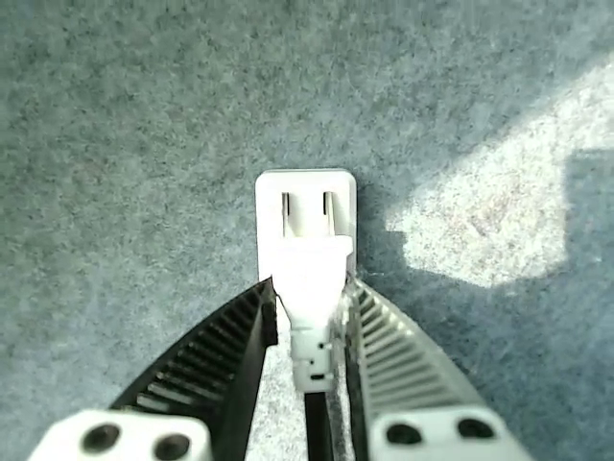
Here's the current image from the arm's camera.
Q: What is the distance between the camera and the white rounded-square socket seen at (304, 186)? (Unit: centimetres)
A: The white rounded-square socket seen at (304, 186) sits about 13.2 cm away.
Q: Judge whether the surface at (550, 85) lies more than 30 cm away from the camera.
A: no
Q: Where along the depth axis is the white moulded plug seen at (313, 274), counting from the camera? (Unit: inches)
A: Maybe 4.8 in.
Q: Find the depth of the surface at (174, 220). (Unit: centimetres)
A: 15.1 cm, roughly.
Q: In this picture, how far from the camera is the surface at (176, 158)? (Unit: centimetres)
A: It's 14.6 cm away.
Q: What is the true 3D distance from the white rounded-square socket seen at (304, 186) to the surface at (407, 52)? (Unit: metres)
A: Best guess: 0.052 m.
